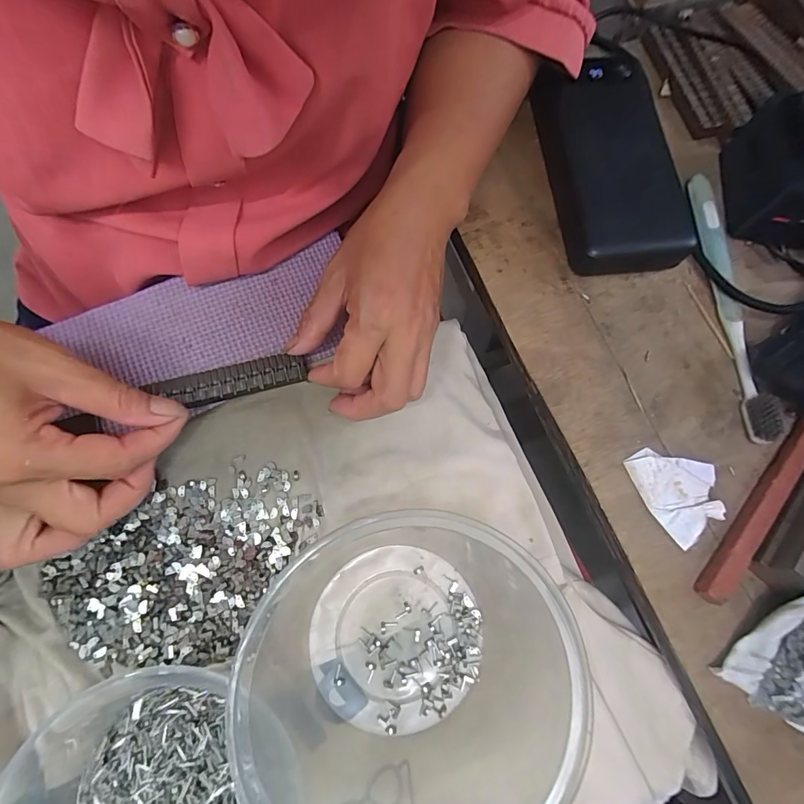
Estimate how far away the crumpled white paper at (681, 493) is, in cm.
24.5
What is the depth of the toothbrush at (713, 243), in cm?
27.7
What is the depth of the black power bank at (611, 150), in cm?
28.9
